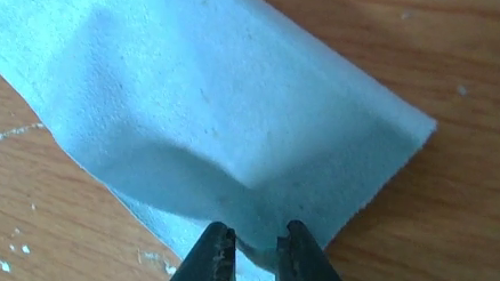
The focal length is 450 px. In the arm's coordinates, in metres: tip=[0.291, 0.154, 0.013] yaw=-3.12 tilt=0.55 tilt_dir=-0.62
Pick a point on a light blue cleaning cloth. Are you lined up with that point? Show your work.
Light blue cleaning cloth: at (209, 111)
Going straight down, the gripper lands at: (261, 232)
Offset right in the picture ≈ -0.010 m
Offset up in the picture ≈ 0.026 m
Picture right, in the arm's axes = (cos(yaw), sin(yaw)) = (cos(-3.12), sin(-3.12)) = (-1.000, -0.022)
Picture up, in the arm's axes = (-sin(yaw), cos(yaw)) = (0.022, -1.000)
Move = offset right × picture right + offset up × picture up = -0.010 × (-1.000, -0.022) + 0.026 × (0.022, -1.000) = (0.011, -0.026) m
Target = tip + move = (0.291, 0.154) + (0.011, -0.026) = (0.302, 0.128) m
Length of the move = √(0.011² + (-0.026)²) = 0.028 m
Lined up (within 0.02 m)? 0.028 ≥ 0.02, so no
